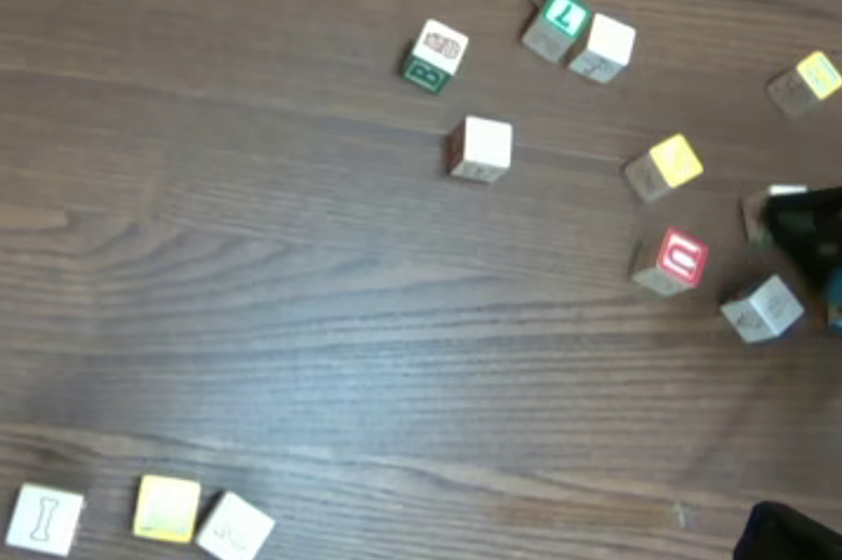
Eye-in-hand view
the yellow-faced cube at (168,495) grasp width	31 mm
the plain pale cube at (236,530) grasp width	30 mm
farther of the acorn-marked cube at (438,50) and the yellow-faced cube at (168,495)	the acorn-marked cube
